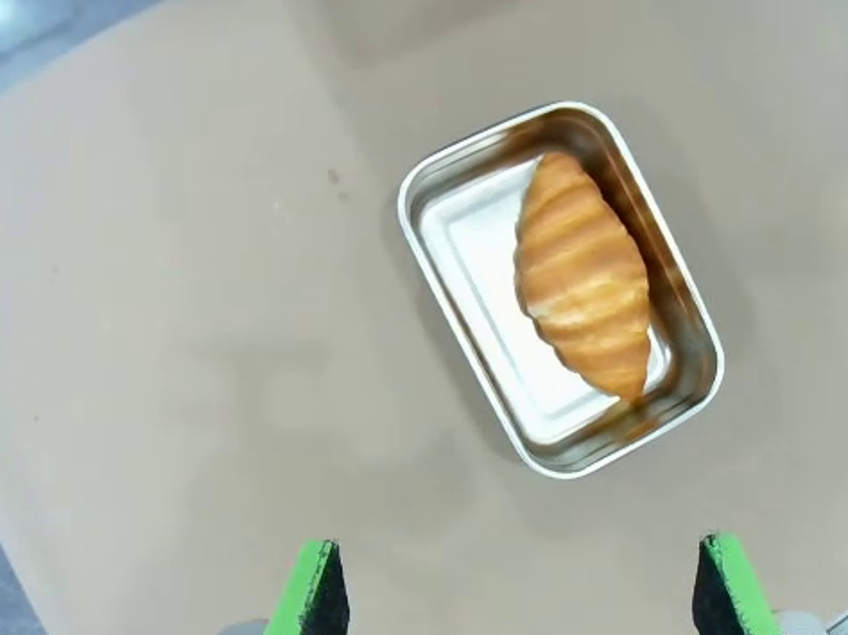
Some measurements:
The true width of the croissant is 7 cm.
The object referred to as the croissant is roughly 12 cm long.
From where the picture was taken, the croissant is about 34 cm away.
